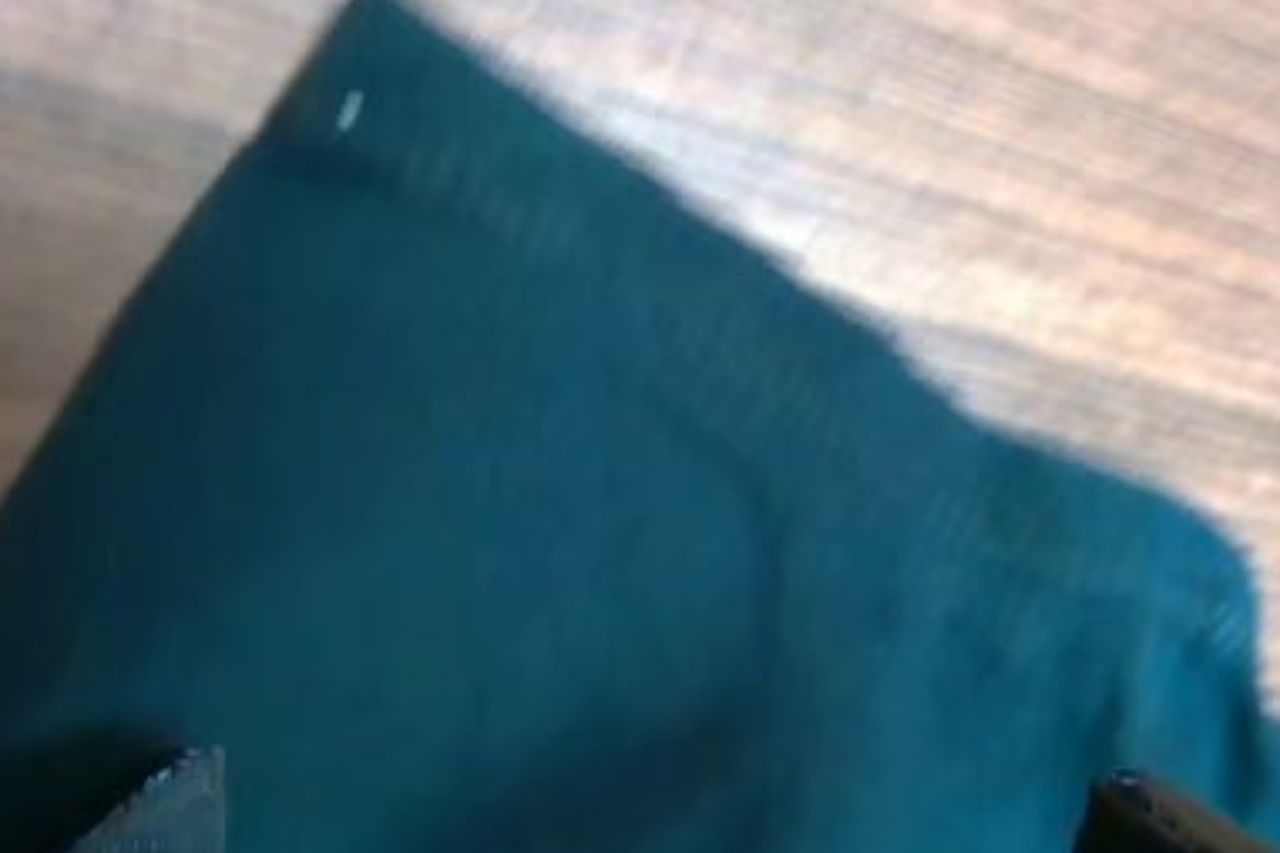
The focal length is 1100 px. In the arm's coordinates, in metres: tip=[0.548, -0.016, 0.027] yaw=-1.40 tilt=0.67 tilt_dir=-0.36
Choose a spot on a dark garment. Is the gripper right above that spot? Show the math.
Dark garment: pixel (666, 653)
Spot straight below the gripper: (549, 748)
Gap right in the image ≈ 0.014 m
Gap up in the image ≈ 0.011 m
Image right, in the arm's axes = (cos(yaw), sin(yaw)) = (cos(-1.40), sin(-1.40)) = (0.170, -0.985)
Image up, in the arm's axes = (-sin(yaw), cos(yaw)) = (0.985, 0.170)
Move = gap right * image right + gap up * image up = 0.014 * (0.170, -0.985) + 0.011 * (0.985, 0.170) = (0.013, -0.012) m
Goal = tip + move = (0.548, -0.016) + (0.013, -0.012) = (0.561, -0.028) m
Distance to move = sqrt(0.013^2 + (-0.012)^2) = 0.018 m
Lined up (within 0.02 m)? 0.018 < 0.02, so yes
